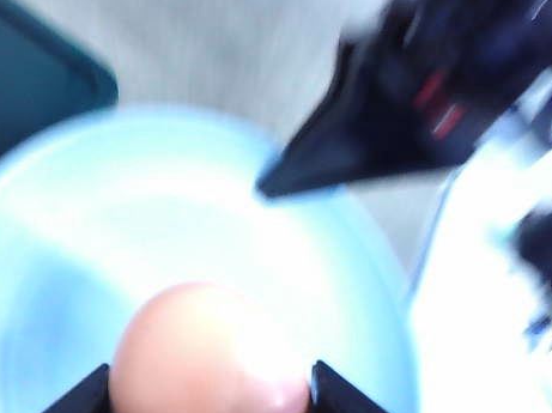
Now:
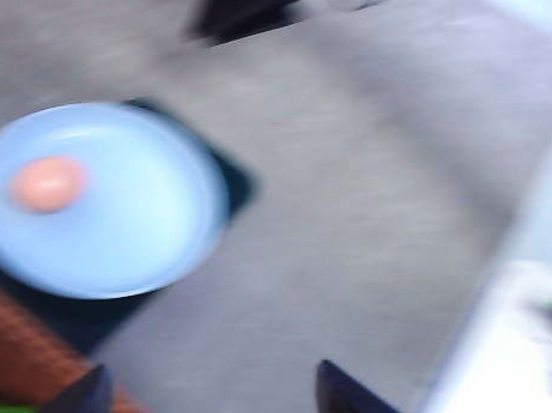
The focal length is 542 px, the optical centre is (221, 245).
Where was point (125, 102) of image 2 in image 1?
out of view
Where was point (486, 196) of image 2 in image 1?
hidden
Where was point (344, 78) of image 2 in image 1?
out of view
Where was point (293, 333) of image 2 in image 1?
hidden
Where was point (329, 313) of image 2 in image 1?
hidden
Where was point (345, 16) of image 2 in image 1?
out of view
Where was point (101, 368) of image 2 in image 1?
on the gripper
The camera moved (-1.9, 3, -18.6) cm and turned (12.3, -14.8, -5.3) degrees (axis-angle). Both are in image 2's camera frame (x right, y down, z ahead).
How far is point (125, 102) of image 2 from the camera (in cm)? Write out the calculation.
In image 1: out of view, so can't triangulate
Estimated depth ≈ 56.2 cm
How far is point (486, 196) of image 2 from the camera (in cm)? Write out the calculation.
In image 1: hidden, so can't triangulate
Estimated depth ≈ 57.8 cm
